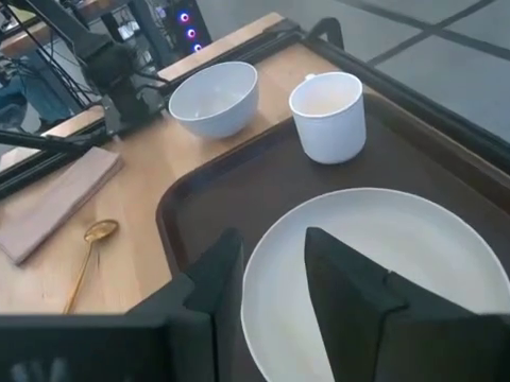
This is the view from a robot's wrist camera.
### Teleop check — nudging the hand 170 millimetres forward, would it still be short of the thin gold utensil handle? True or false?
True.

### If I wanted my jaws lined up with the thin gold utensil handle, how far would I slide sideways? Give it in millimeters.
234 left

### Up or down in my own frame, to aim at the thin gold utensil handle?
down

